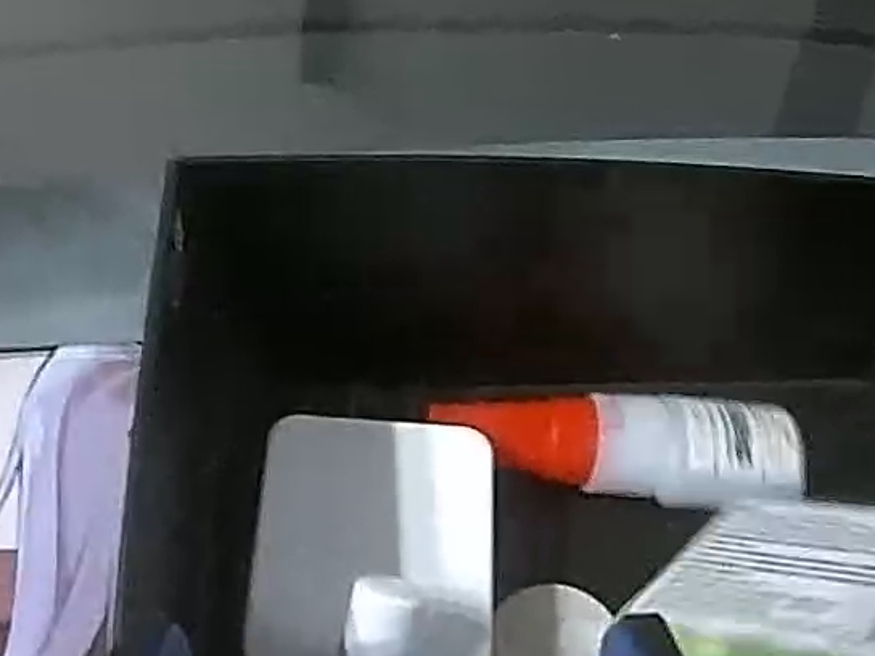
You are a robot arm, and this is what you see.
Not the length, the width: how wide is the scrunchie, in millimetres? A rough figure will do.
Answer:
I can't spot any scrunchie.
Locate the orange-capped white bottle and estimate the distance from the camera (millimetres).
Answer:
[628, 442], 199 mm
